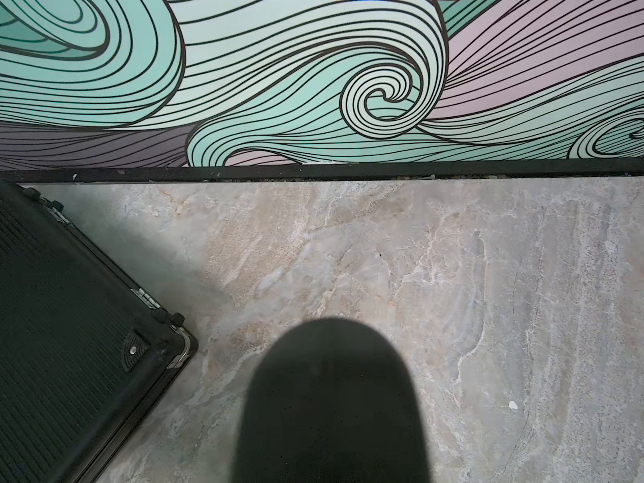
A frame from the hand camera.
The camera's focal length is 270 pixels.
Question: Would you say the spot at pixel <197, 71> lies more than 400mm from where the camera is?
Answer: No.

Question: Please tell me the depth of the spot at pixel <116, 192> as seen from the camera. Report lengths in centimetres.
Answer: Looks like 38.2cm.

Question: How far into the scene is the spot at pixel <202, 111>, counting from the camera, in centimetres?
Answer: 33.3cm or so.

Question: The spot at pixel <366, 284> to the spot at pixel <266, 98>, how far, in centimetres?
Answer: Around 23.4cm, point to point.

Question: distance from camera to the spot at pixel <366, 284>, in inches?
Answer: About 12.6in.

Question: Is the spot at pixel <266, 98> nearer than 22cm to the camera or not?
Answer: No.

